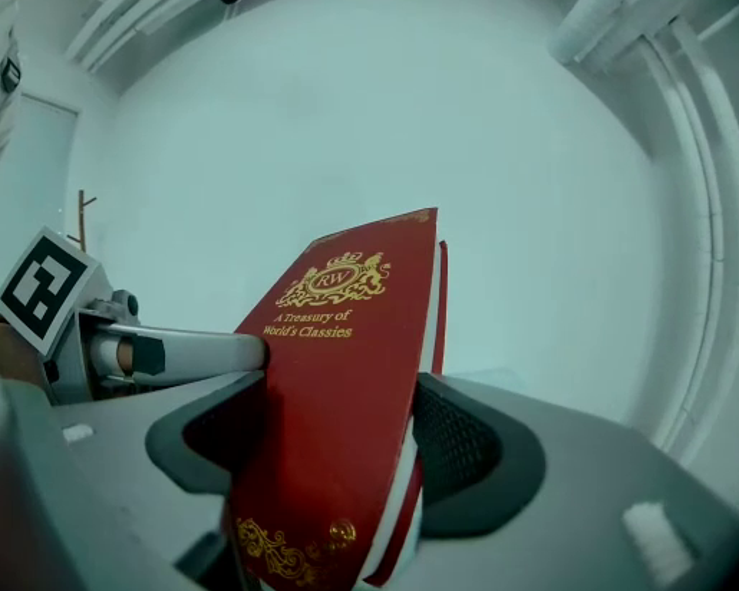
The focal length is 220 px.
- Depth of the surface at (x=230, y=197) from the viewer? Tell me briefly.
- Close to 70.4 cm.
- What's the depth to the surface at (x=201, y=109)? Tell me briefly.
- Estimated at 62.1 cm.
- Let me know the depth of the surface at (x=221, y=210). Tell me briefly.
- 71.8 cm.
